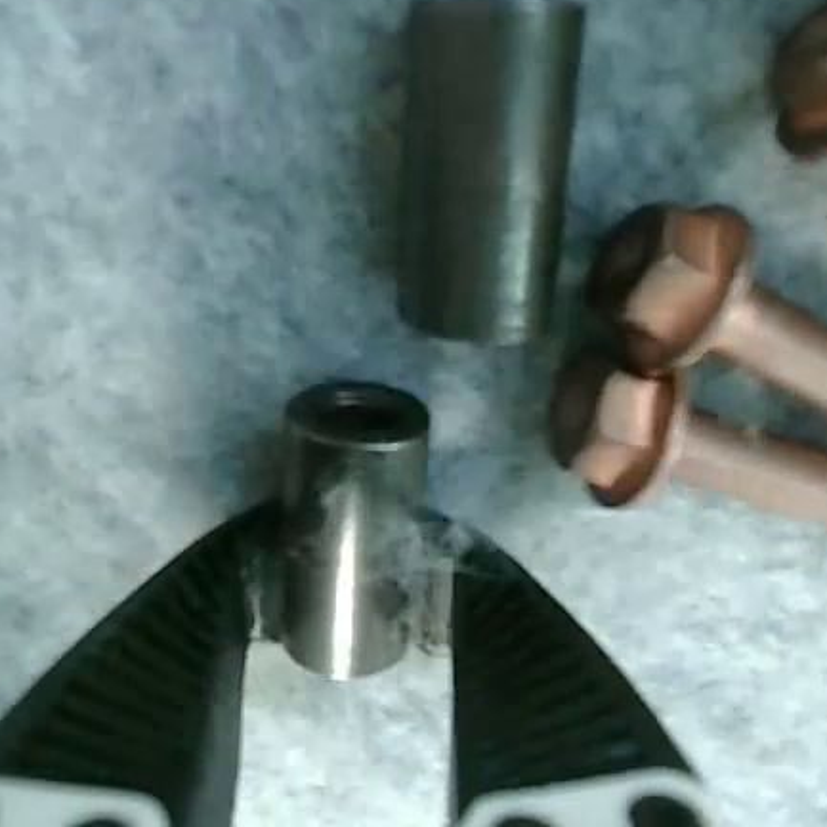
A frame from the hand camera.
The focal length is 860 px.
Input: Give me a length estimate for the dark steel sleeve. Use mm.
Output: 36 millimetres
Input: Need depth of the dark steel sleeve from the camera. Use mm.
Output: 96 millimetres
Input: Width across the dark steel sleeve, please. Use mm.
Output: 16 millimetres
